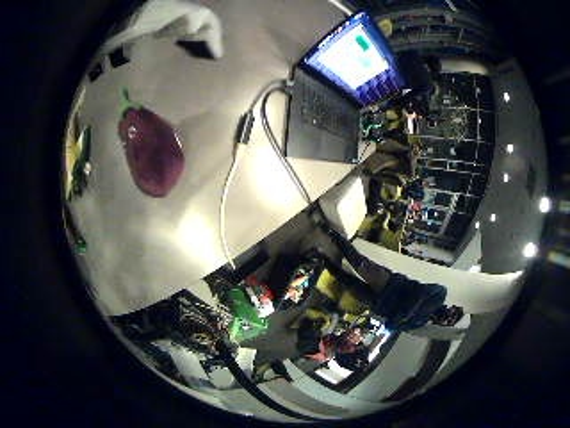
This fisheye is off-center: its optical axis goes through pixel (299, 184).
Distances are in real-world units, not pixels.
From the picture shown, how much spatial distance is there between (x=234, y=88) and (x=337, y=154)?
36.1cm

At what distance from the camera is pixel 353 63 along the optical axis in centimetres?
28.8

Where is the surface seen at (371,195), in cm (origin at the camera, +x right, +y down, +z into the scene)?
(130.7, 32.0, 236.2)

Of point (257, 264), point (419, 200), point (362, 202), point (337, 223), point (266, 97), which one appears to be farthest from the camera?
point (419, 200)

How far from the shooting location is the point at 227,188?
23.9 centimetres

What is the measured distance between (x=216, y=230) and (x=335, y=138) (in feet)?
1.401

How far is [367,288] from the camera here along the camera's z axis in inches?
33.65

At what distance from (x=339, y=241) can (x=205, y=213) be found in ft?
4.100

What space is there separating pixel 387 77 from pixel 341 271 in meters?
1.517

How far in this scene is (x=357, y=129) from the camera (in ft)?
1.722

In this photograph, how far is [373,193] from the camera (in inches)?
92.25

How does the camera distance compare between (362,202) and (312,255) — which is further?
(362,202)

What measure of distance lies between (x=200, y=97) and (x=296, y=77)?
0.236 m

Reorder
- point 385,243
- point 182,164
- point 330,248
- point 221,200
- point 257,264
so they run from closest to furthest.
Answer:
point 182,164 → point 221,200 → point 257,264 → point 330,248 → point 385,243

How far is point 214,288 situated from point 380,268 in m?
1.330

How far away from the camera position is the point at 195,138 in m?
0.193

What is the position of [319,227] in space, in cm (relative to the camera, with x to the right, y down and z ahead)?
(19.5, 56.0, 147.1)

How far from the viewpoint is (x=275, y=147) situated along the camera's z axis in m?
0.305

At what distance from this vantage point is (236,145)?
247 millimetres

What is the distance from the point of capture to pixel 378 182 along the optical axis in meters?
2.284

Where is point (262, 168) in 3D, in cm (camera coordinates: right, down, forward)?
(-9.0, -2.2, 29.2)

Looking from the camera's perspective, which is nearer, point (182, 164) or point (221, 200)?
point (182, 164)

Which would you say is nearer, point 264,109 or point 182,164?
point 182,164
